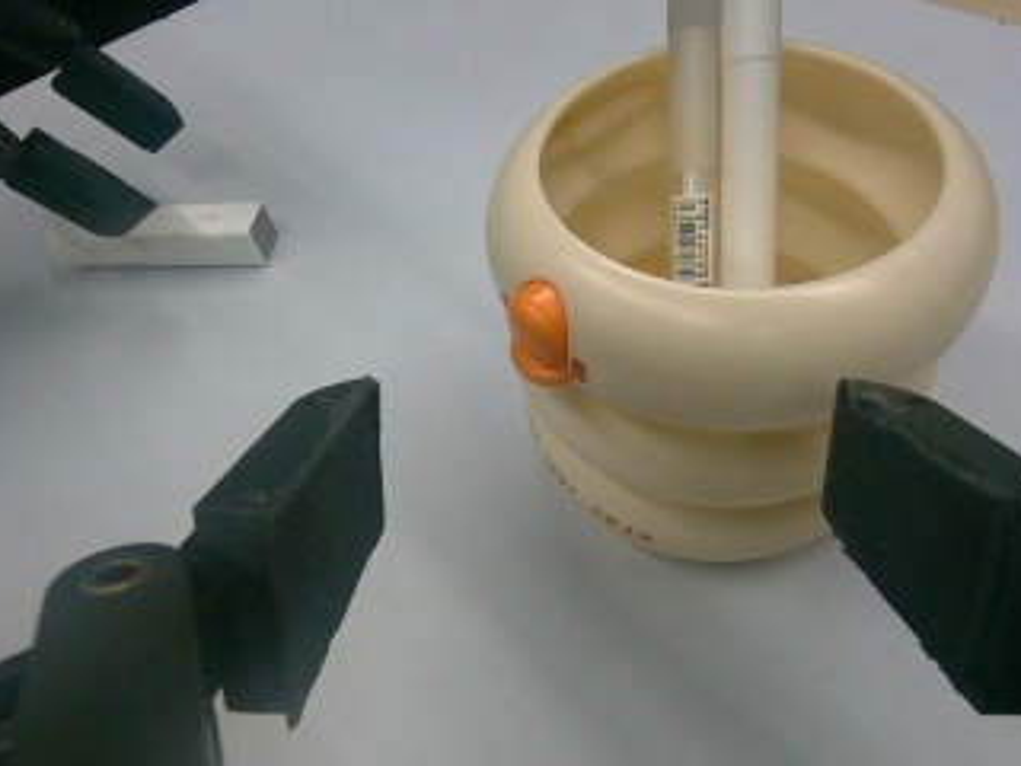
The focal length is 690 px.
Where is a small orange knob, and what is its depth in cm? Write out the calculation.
Position in the image: (540, 349)
Edges: (534, 282), (542, 384)
Apparent span = √((542 - 534)² + (384 - 282)²) = 102 px
Actual span ≈ 2.0 cm
Distance = focal length · actual span / apparent span = 690 · 2.0 / 102 = 13.5 cm
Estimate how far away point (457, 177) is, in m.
0.300
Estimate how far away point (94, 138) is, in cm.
35.4
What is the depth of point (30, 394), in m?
0.257
